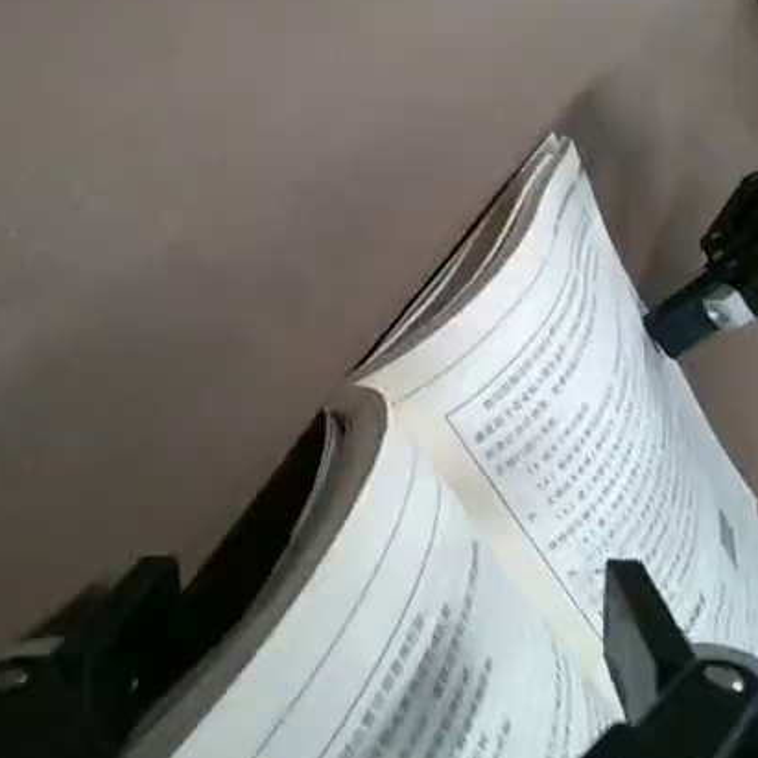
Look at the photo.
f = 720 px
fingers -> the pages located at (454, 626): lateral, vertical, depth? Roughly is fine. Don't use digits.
one centimetre to the right, two centimetres down, one centimetre forward
